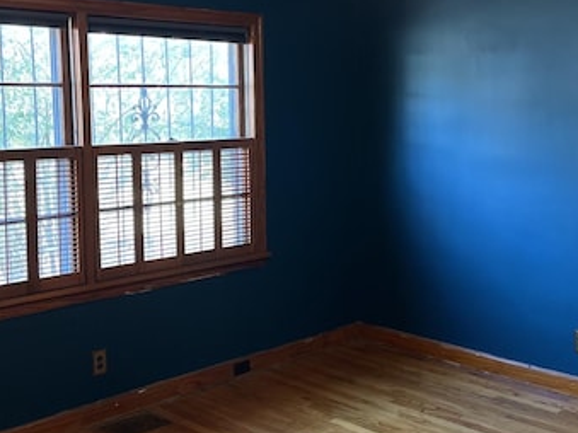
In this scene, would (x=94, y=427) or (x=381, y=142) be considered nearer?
(x=94, y=427)

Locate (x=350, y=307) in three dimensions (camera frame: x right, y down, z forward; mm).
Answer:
(407, 597, 5320)

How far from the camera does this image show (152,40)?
4.21 m

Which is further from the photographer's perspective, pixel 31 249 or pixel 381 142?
pixel 381 142

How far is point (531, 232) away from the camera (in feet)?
14.3

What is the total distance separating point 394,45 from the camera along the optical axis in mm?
4935

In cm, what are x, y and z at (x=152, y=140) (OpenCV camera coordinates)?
(-70, -39, 427)

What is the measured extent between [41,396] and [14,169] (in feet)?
3.51

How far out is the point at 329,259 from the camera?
5.16m

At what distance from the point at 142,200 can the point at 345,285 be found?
161 centimetres

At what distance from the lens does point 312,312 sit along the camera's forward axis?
5.10 metres

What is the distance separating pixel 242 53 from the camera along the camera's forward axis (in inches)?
181

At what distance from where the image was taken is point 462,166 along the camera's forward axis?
4653 mm

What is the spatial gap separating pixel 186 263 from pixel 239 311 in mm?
469

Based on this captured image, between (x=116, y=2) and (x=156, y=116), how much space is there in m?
0.61

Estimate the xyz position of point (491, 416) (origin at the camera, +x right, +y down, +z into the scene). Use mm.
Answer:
(1013, 1000, 3996)

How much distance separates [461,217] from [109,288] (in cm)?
200

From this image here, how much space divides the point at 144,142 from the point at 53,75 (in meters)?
0.57

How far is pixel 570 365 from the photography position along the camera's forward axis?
14.0 ft

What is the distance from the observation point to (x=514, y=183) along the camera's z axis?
173 inches
